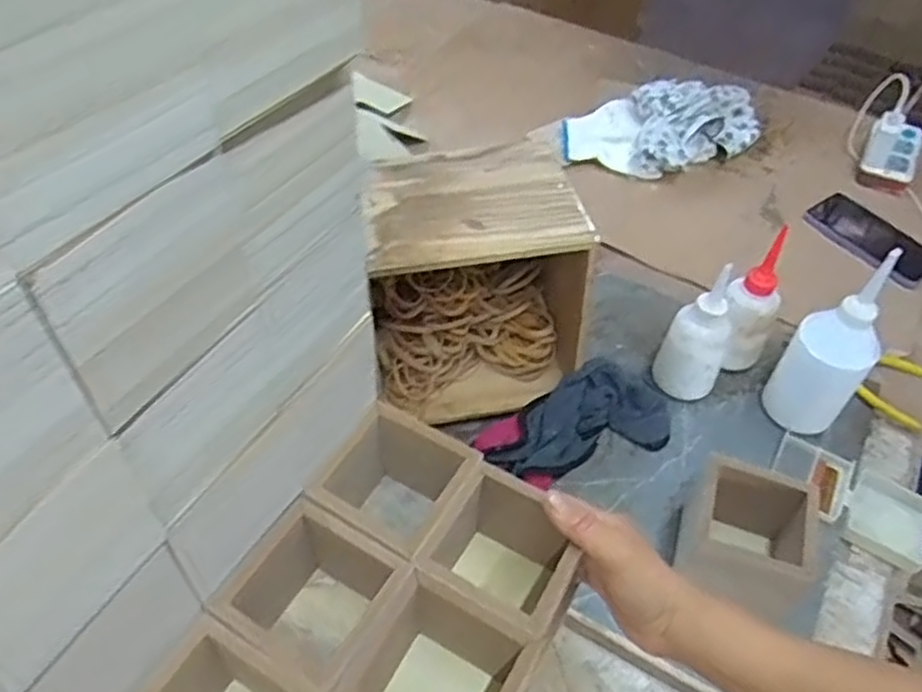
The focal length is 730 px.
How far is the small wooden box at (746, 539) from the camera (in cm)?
61.6
